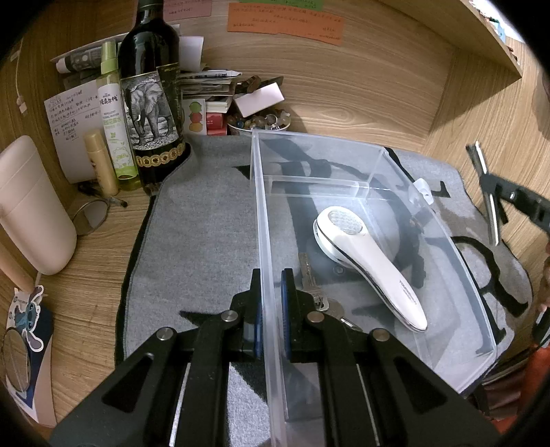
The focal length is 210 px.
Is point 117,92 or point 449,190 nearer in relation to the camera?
point 117,92

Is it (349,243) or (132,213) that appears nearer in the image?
(349,243)

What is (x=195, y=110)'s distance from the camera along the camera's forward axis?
249mm

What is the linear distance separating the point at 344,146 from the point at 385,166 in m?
0.06

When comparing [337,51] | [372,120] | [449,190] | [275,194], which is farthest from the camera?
[372,120]

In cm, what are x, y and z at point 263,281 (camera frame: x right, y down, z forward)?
(-0.5, 2.7, 9.6)

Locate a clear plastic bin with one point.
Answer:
[264,206]

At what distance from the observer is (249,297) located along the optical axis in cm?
9.1

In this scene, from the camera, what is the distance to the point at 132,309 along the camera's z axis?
0.14 meters

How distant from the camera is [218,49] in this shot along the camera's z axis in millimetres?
267

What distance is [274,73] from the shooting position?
0.32 meters

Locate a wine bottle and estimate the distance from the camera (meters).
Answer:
(151, 102), 0.159 meters

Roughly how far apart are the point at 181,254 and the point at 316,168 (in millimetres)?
175

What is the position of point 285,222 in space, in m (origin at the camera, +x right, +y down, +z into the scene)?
(0.011, 0.000, 0.225)

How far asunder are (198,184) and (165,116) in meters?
0.10

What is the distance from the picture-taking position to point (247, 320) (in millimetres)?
77

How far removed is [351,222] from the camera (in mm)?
183

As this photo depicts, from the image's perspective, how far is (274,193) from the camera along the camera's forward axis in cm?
25.6

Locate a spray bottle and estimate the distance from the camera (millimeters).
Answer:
[112, 113], 172 millimeters

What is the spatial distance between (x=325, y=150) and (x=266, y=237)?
15.6cm

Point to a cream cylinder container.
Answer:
(33, 206)

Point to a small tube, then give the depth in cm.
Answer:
(101, 165), 20.5 cm
